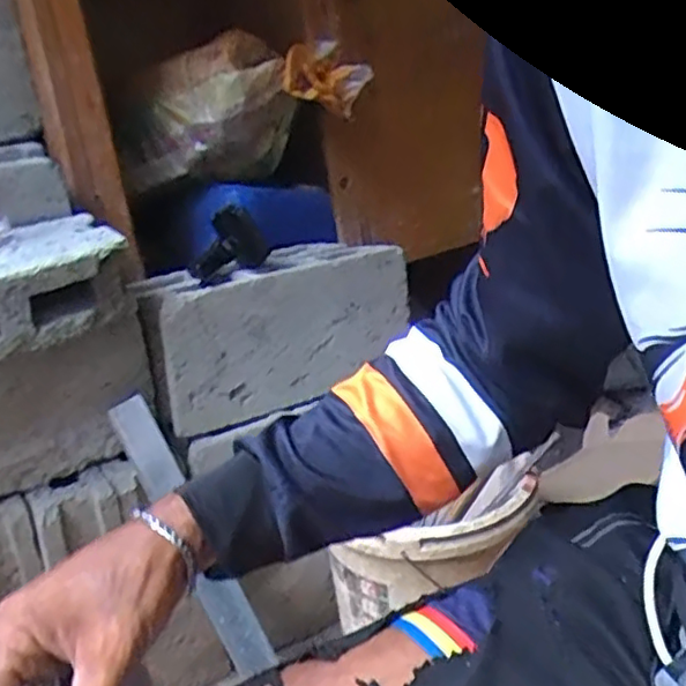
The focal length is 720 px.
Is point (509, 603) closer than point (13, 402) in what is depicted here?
Yes

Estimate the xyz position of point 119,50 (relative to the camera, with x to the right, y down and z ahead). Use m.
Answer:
(-0.351, -0.460, 1.130)

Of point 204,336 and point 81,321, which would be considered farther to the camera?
point 204,336

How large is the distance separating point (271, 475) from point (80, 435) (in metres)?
0.636

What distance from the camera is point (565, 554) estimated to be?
18.13 inches

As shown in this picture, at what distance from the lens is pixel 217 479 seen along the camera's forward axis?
410mm

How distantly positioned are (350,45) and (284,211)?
0.316 meters

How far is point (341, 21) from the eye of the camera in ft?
4.115

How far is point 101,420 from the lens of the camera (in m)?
0.963

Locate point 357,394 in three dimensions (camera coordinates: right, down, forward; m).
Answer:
(0.009, 0.031, 0.434)

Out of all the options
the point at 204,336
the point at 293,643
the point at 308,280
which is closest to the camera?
the point at 204,336

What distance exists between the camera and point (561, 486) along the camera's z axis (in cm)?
102.8

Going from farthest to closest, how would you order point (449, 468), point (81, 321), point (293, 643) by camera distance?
point (293, 643), point (81, 321), point (449, 468)

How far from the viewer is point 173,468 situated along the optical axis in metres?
0.995

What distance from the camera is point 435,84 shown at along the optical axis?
1.456m

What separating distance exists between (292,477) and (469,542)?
1.632ft

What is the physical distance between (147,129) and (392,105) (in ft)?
1.565

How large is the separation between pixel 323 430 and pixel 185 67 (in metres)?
0.971

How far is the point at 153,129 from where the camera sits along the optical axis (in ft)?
3.865

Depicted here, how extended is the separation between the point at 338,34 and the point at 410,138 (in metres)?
0.268

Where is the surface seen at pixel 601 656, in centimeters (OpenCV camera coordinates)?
(13.8, 16.8, 38.4)

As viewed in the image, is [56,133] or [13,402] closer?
[13,402]

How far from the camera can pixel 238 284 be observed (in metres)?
0.994
